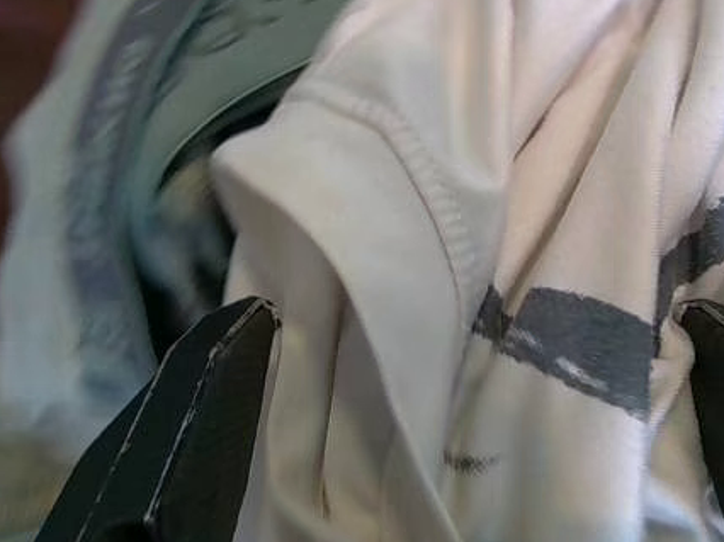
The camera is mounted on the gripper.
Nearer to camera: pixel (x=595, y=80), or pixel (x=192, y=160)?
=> pixel (x=595, y=80)
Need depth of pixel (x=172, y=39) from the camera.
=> 150 mm
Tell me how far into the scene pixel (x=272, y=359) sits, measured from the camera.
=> 110 mm
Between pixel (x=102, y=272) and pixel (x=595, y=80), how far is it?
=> 95 mm
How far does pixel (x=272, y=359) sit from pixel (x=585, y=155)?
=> 60 mm
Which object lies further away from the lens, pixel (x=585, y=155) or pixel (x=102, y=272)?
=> pixel (x=102, y=272)
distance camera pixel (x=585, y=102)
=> 115 mm
